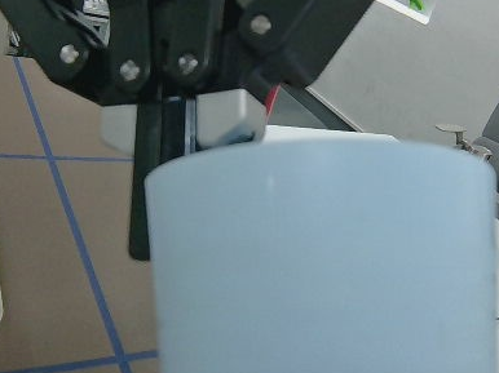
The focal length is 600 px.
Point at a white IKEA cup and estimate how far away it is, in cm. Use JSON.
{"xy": [325, 267], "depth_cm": 11.4}
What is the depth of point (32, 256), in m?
0.705
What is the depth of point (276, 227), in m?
0.116
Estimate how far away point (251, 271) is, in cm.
11.7
